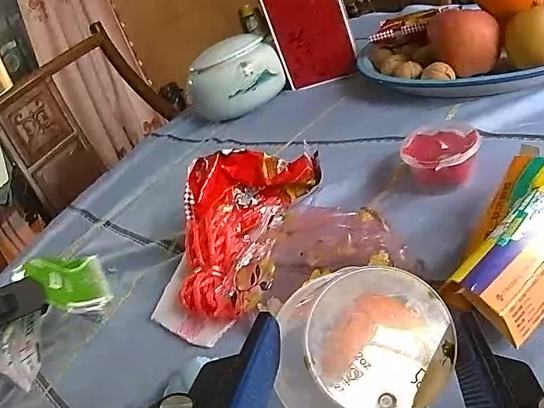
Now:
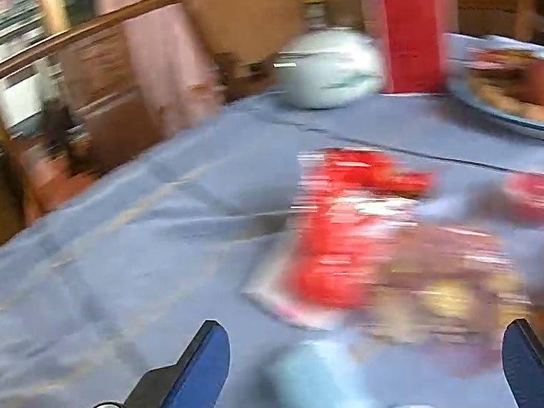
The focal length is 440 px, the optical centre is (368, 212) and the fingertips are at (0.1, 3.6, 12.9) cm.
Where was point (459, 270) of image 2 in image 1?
[341, 257]
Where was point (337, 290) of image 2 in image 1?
[216, 302]
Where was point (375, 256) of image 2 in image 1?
[253, 258]
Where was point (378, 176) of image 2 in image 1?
[257, 174]
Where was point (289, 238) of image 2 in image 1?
[187, 256]
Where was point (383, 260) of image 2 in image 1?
[261, 261]
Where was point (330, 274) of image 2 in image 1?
[210, 286]
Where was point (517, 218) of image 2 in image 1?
[418, 186]
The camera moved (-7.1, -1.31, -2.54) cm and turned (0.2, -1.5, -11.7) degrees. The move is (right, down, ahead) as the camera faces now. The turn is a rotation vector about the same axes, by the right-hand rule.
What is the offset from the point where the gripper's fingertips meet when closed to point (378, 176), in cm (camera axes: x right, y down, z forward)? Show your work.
Same point in image 1: (257, 174)
Lens distortion: small
Corrected for the turn = (257, 174) rotated by (-0.2, 1.5, 11.7) degrees = (279, 155)
Disparity in x = 279 − 378 = -99 px
Pixels from centre = 279 − 368 = -89 px
Depth = (focal length × move right − pixels from centre × move ahead) ÷ disparity = (440 × (-7.1) − (-89) × (-2.54)) ÷ (-99) = (-3124 − 226.06) ÷ (-99) = -3350.06 ÷ (-99) = 33.8 cm
Right of the camera = (x − centre x) × depth ÷ focal length = (378 − 368) × 33.8 ÷ 440 = 0.8 cm
Down from the camera = (y − centre y) × depth ÷ focal length = (176 − 212) × 33.8 ÷ 440 = -2.8 cm
Offset = (right, down, depth) − fingertips = (0.8, -2.8, 33.8) − (0.1, 3.6, 12.9) = (0.7, -6.4, 20.9) cm
Between the fingers? no
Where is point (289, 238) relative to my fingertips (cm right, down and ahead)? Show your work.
Same point in image 1: (187, 256)
Lens distortion: too large to triangulate
Estimated depth ≈ 33.3 cm
Right of the camera = (x − centre x) × depth ÷ focal length = (289 − 368) × 33.3 ÷ 440 = -6.0 cm
Down from the camera = (y − centre y) × depth ÷ focal length = (238 − 212) × 33.3 ÷ 440 = 2.0 cm
Offset = (right, down, depth) − fingertips = (-6.0, 2.0, 33.3) − (0.1, 3.6, 12.9) = (-6.1, -1.6, 20.4) cm
Between the fingers? no
